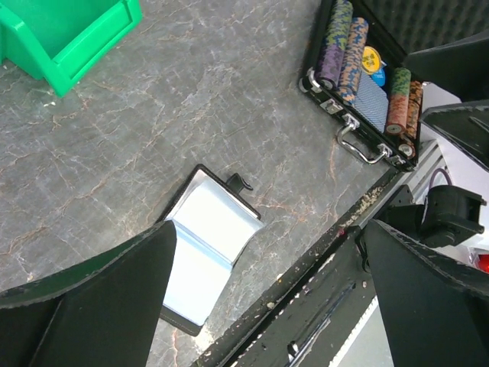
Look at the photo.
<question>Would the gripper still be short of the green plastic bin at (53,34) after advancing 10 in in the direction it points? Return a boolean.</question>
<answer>False</answer>
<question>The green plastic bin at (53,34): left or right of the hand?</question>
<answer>left</answer>
